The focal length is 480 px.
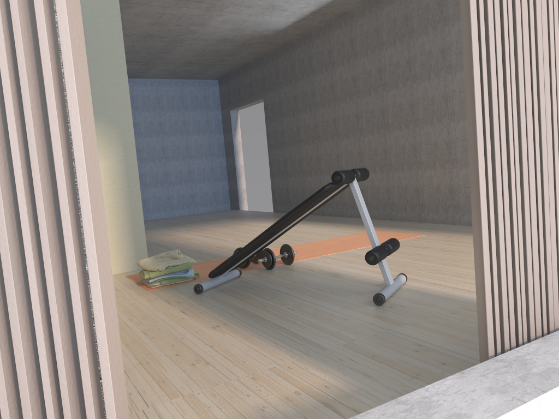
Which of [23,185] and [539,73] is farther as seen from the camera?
[539,73]

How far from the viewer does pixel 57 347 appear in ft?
2.44

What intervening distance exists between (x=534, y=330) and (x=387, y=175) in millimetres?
4907

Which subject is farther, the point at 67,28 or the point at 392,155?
the point at 392,155

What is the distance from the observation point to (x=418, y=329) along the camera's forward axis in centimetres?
222

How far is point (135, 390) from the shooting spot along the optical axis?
6.04 ft

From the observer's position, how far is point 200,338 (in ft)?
7.74

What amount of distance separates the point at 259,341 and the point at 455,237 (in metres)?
2.91

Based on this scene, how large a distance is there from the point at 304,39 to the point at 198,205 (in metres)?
4.26

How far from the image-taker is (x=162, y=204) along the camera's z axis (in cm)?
974

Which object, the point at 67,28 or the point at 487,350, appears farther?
the point at 487,350

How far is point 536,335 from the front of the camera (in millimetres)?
1375

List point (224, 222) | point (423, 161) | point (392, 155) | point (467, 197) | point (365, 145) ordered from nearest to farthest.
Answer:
point (467, 197)
point (423, 161)
point (392, 155)
point (365, 145)
point (224, 222)

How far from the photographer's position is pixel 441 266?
3.42 m

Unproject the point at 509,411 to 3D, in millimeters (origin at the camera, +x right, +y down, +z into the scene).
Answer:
(463, 408, 977)

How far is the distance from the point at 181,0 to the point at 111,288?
5.34 meters

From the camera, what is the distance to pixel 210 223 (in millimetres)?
7859

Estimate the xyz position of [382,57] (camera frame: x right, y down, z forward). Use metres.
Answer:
(1.28, -1.88, 5.98)

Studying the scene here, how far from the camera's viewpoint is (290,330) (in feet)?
7.75

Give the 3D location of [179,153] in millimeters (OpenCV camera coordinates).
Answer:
(-2035, -1154, 9891)

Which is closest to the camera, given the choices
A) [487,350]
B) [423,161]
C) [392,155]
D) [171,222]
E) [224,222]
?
[487,350]

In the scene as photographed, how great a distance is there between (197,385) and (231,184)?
8.58 metres

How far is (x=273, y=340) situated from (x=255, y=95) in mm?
7210
